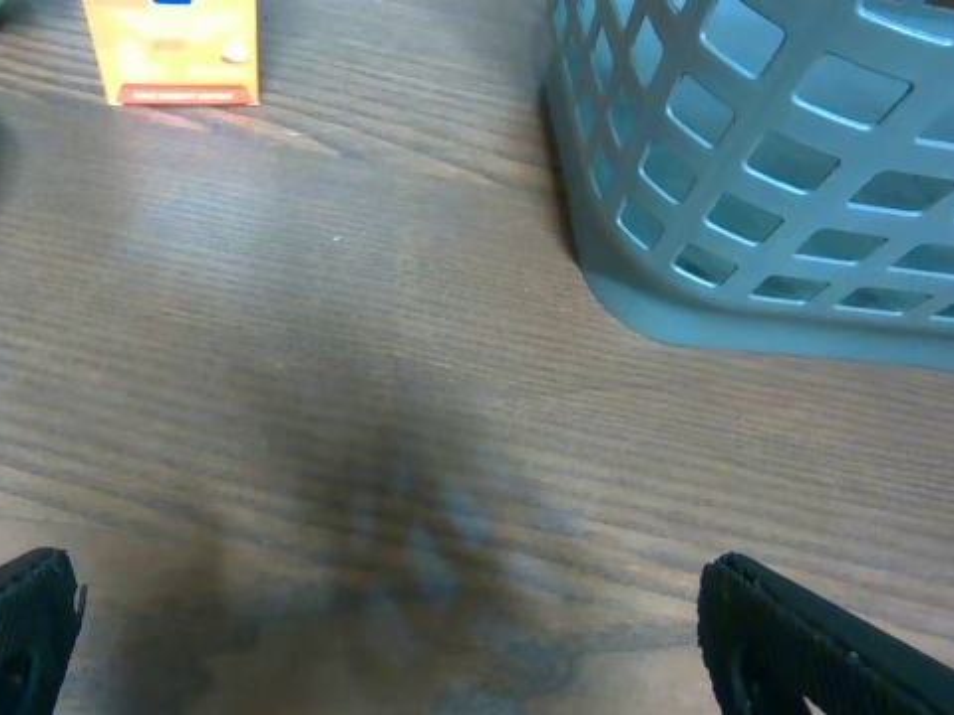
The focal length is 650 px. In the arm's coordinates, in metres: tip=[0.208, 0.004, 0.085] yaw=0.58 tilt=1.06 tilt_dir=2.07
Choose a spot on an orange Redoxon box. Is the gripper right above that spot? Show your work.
Orange Redoxon box: at (175, 46)
Going straight down, the gripper lands at: (332, 682)
Error right in the picture ≈ -0.081 m
Error up in the picture ≈ 0.235 m
Picture right, in the arm's axes = (cos(yaw), sin(yaw)) = (cos(0.58), sin(0.58)) = (0.836, 0.548)
Picture up, in the arm's axes = (-sin(yaw), cos(yaw)) = (-0.548, 0.836)
Move = error right * picture right + error up * picture up = -0.081 * (0.836, 0.548) + 0.235 * (-0.548, 0.836) = (-0.196, 0.152) m
Target = tip + move = (0.208, 0.004) + (-0.196, 0.152) = (0.012, 0.156) m
Length of the move = sqrt((-0.196)^2 + 0.152^2) = 0.248 m
Lined up (within 0.02 m)? 0.248 >= 0.02, so no
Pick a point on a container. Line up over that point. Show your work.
Container: at (786, 130)
Going straight down, the gripper lands at: (332, 682)
Error right in the picture ≈ 0.108 m
Error up in the picture ≈ 0.124 m
Picture right, in the arm's axes = (cos(yaw), sin(yaw)) = (cos(0.58), sin(0.58)) = (0.836, 0.548)
Picture up, in the arm's axes = (-sin(yaw), cos(yaw)) = (-0.548, 0.836)
Move = error right * picture right + error up * picture up = 0.108 * (0.836, 0.548) + 0.124 * (-0.548, 0.836) = (0.022, 0.163) m
Target = tip + move = (0.208, 0.004) + (0.022, 0.163) = (0.230, 0.167) m
Length of the move = sqrt(0.022^2 + 0.163^2) = 0.164 m
Lined up to begin with (within 0.02 m)? 0.164 >= 0.02, so no
